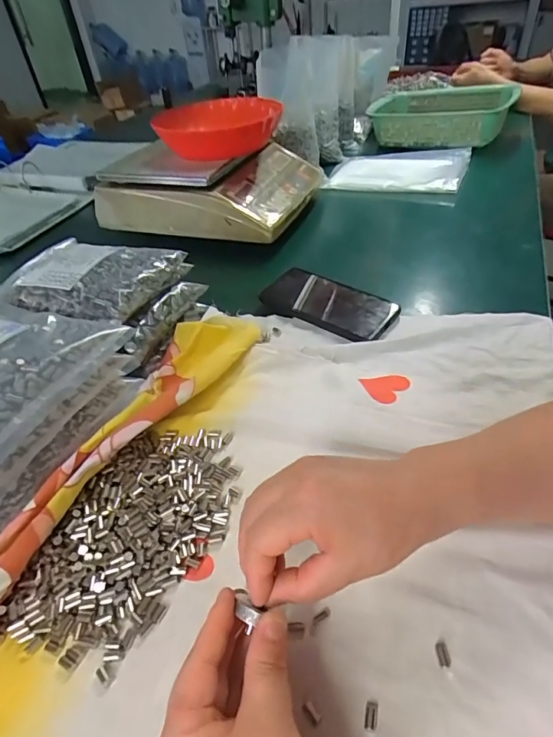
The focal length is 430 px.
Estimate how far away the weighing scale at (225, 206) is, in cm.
77.7
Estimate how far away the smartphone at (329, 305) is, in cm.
52.1
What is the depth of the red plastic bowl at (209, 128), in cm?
71.4
